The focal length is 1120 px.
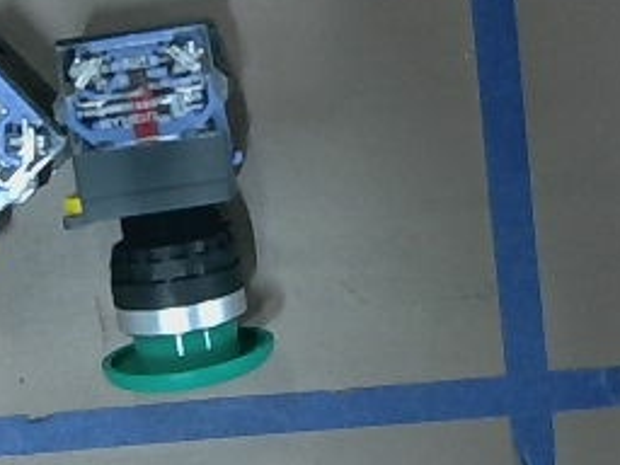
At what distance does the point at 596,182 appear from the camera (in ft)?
0.880

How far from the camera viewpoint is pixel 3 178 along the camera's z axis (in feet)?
0.772

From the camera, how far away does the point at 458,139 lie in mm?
265

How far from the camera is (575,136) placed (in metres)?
0.266

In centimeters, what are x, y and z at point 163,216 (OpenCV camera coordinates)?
(-3.1, -0.3, 24.0)

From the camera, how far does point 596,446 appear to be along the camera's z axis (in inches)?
11.15

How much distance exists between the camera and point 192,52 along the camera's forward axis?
0.765 ft

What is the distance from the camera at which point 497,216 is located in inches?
10.62

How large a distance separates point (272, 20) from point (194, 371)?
8.2cm

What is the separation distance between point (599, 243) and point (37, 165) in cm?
13.2

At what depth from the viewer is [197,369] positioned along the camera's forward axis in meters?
0.238

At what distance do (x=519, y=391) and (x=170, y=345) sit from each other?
8.9 centimetres

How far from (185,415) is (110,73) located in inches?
3.60

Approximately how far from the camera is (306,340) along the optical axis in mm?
276

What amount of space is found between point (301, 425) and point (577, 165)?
91mm

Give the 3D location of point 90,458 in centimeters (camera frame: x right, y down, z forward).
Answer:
(-5.4, 5.5, 28.1)

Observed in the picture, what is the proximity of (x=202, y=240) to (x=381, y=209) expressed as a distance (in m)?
0.049

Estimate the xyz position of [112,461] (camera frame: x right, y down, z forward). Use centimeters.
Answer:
(-4.9, 5.6, 28.1)
